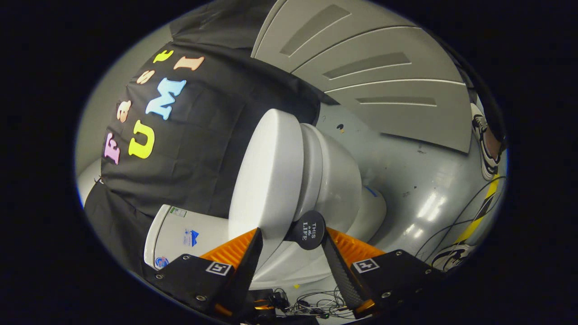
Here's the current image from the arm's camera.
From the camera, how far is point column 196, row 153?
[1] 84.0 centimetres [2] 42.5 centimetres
[1] 84.0 centimetres
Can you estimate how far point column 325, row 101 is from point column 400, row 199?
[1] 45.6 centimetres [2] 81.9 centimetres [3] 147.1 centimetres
[2] 81.9 centimetres
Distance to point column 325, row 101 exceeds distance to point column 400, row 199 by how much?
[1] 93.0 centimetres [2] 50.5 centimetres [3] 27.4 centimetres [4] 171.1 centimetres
[2] 50.5 centimetres
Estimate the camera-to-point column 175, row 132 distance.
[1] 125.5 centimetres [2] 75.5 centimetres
[2] 75.5 centimetres
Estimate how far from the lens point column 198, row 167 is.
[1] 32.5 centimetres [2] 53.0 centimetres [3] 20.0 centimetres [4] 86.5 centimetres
[4] 86.5 centimetres
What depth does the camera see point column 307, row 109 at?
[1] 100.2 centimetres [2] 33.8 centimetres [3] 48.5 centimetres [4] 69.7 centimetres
[1] 100.2 centimetres
